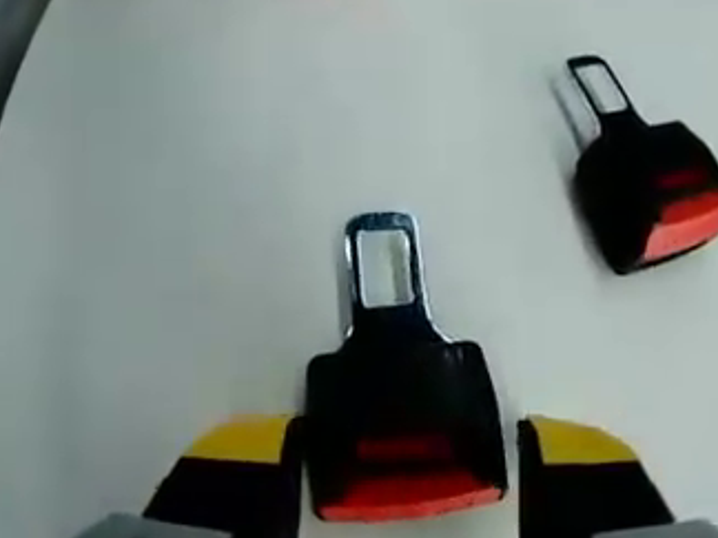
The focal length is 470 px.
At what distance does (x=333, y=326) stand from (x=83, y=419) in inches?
3.72

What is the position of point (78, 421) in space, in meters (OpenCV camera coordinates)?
(-0.097, 0.055, 0.136)

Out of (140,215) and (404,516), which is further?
(140,215)

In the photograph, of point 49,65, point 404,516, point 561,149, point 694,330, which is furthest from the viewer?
point 49,65

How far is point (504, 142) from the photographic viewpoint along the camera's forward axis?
6.45 inches

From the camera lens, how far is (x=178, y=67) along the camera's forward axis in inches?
7.14

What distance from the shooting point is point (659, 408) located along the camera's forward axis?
0.130 meters

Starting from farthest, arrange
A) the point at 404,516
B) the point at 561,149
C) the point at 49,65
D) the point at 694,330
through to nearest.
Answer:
the point at 49,65 > the point at 561,149 > the point at 694,330 > the point at 404,516

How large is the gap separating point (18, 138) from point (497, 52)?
225 millimetres

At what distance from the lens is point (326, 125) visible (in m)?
0.168

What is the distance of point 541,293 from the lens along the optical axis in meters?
0.145

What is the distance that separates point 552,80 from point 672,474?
0.162 meters

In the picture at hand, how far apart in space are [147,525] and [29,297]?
13.1 cm

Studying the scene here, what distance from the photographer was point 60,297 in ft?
0.492

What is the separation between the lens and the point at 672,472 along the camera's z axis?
12.2cm

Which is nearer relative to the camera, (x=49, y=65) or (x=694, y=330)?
(x=694, y=330)

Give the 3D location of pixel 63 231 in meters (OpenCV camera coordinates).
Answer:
(-0.117, -0.012, 0.158)

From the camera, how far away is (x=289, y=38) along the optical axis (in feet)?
0.603

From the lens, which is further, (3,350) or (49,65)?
(49,65)

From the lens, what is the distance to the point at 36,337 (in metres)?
0.145

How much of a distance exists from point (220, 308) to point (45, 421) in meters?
0.082

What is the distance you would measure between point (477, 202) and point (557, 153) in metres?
0.040

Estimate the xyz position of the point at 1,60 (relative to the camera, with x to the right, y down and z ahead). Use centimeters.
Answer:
(-22.0, -11.6, 20.1)
